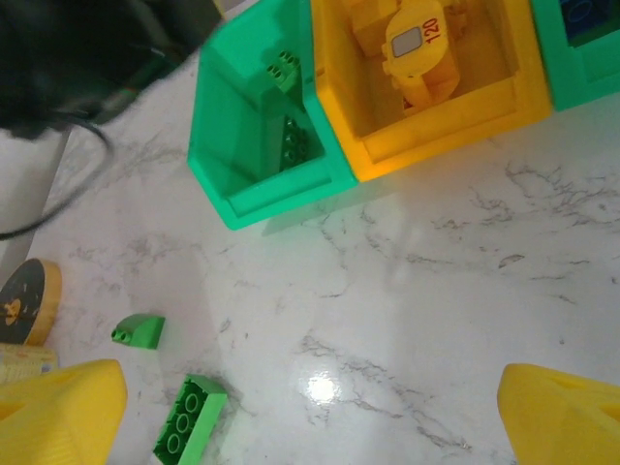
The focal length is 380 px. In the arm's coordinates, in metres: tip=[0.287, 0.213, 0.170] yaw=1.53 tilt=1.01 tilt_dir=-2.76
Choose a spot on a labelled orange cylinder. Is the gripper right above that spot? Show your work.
Labelled orange cylinder: pixel (421, 44)
Going straight down, the gripper lands at: (465, 403)
Offset right in the image ≈ 0.023 m (as if seen from straight overhead; perspective puts the point's pixel left of the landing spot)
Offset up in the image ≈ 0.203 m
Image right, in the arm's axes = (cos(yaw), sin(yaw)) = (cos(1.53), sin(1.53)) = (0.041, 0.999)
Image up, in the arm's axes = (-sin(yaw), cos(yaw)) = (-0.999, 0.041)
Move = offset right × image right + offset up × image up = 0.023 × (0.041, 0.999) + 0.203 × (-0.999, 0.041) = (-0.202, 0.031) m
Goal = tip + move = (0.287, 0.213) + (-0.202, 0.031) = (0.085, 0.244) m
Length of the move = √((-0.202)² + 0.031²) = 0.204 m
Lined up (within 0.02 m)? 0.204 ≥ 0.02, so no
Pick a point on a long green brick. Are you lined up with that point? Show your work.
Long green brick: pixel (190, 431)
Going straight down, the gripper lands at: (465, 403)
Offset right in the image ≈ -0.197 m
Offset up in the image ≈ -0.018 m
Image right, in the arm's axes = (cos(yaw), sin(yaw)) = (cos(1.53), sin(1.53)) = (0.041, 0.999)
Image up, in the arm's axes = (-sin(yaw), cos(yaw)) = (-0.999, 0.041)
Move = offset right × image right + offset up × image up = -0.197 × (0.041, 0.999) + (-0.018) × (-0.999, 0.041) = (0.010, -0.198) m
Goal = tip + move = (0.287, 0.213) + (0.010, -0.198) = (0.297, 0.015) m
Length of the move = √(0.010² + (-0.198)²) = 0.198 m
Lined up (within 0.02 m)? 0.198 ≥ 0.02, so no
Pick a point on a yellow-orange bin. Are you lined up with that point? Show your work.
Yellow-orange bin: pixel (523, 92)
Going straight down, the gripper lands at: (465, 403)
Offset right in the image ≈ 0.068 m
Offset up in the image ≈ 0.154 m
Image right, in the arm's axes = (cos(yaw), sin(yaw)) = (cos(1.53), sin(1.53)) = (0.041, 0.999)
Image up, in the arm's axes = (-sin(yaw), cos(yaw)) = (-0.999, 0.041)
Move = offset right × image right + offset up × image up = 0.068 × (0.041, 0.999) + 0.154 × (-0.999, 0.041) = (-0.151, 0.074) m
Goal = tip + move = (0.287, 0.213) + (-0.151, 0.074) = (0.136, 0.287) m
Length of the move = √((-0.151)² + 0.074²) = 0.168 m
Lined up (within 0.02 m)? 0.168 ≥ 0.02, so no
